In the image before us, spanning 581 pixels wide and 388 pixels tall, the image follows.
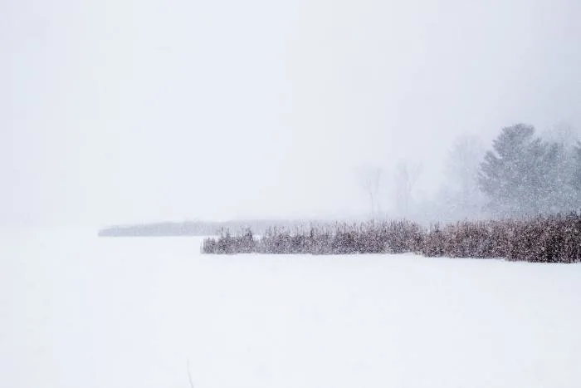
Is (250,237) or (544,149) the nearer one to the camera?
(250,237)

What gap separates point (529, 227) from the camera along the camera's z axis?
1341 cm

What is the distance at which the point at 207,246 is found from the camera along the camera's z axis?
57.0 feet

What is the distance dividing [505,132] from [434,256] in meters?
22.8

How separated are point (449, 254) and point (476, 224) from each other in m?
1.80

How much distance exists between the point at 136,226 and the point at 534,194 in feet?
116

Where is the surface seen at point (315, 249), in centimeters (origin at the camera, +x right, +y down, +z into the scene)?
(111, 245, 1686)

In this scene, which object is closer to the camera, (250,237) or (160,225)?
(250,237)

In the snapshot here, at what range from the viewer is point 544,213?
100ft

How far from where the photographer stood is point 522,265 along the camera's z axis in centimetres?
1167

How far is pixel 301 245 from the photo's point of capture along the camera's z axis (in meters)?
17.1

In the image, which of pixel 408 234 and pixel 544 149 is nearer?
pixel 408 234

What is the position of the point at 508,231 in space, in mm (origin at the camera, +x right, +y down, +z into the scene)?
(7764, 1331, 13664)

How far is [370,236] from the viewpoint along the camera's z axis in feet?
54.2

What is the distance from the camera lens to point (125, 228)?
1426 inches

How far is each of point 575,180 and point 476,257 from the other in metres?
22.3

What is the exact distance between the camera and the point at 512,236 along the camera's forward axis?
1331 cm

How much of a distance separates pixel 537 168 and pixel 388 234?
828 inches

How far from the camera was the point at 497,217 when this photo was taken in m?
33.4

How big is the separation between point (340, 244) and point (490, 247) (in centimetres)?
583

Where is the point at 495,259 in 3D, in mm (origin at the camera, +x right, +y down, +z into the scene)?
(7191, 2305, 13477)
